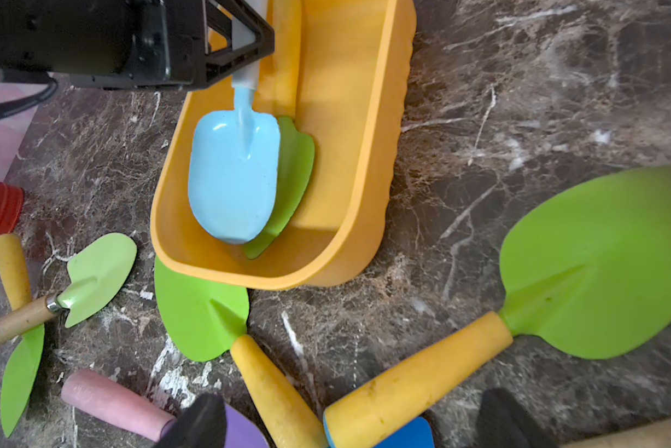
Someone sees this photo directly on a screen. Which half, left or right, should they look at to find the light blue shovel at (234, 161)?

left

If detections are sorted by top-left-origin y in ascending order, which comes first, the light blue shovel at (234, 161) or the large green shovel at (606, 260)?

the light blue shovel

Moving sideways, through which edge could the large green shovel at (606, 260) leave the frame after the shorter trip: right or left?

right

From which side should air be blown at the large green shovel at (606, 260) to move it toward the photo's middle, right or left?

right

